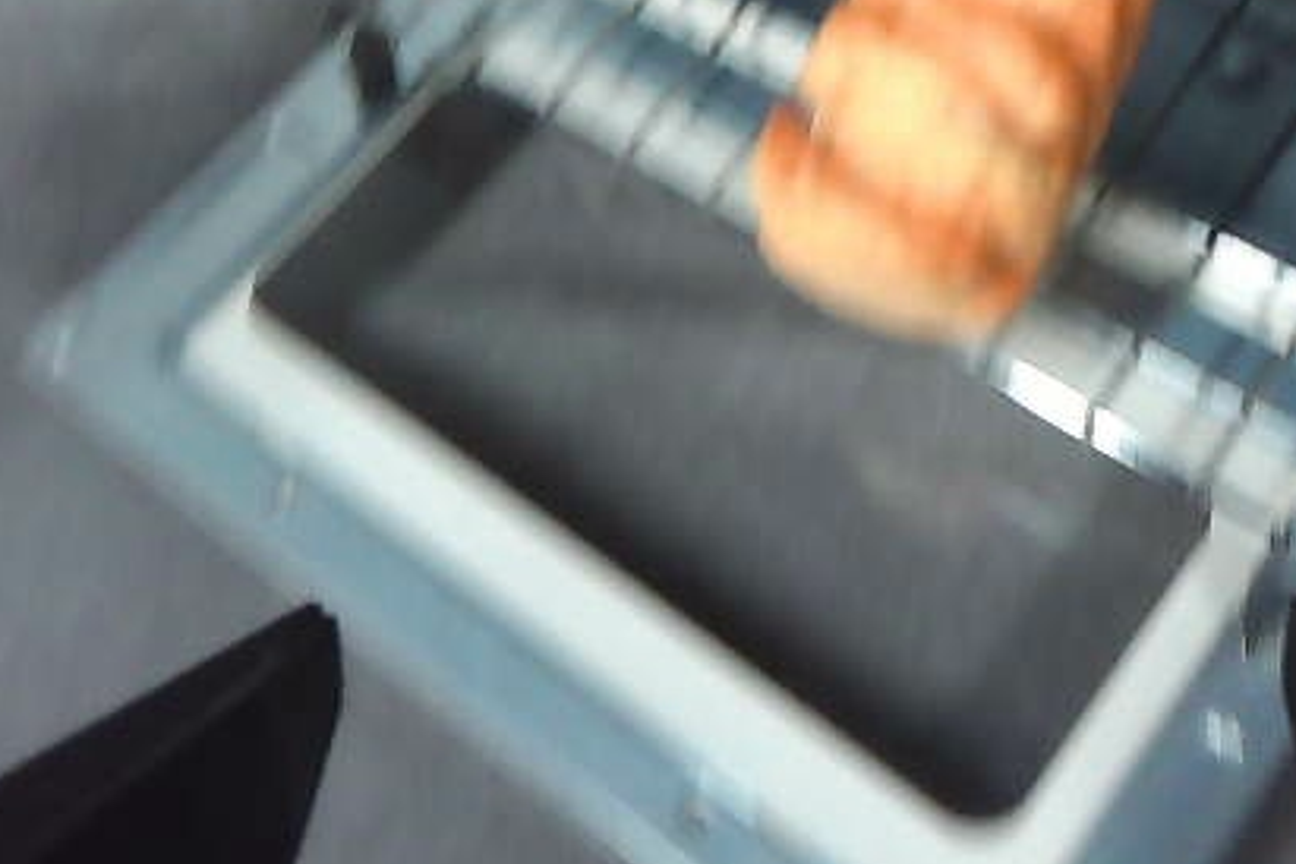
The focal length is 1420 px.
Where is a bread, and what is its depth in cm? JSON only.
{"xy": [928, 149], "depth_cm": 24.8}
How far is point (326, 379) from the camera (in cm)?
34.7
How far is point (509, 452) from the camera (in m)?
0.369
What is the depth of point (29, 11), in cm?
46.6
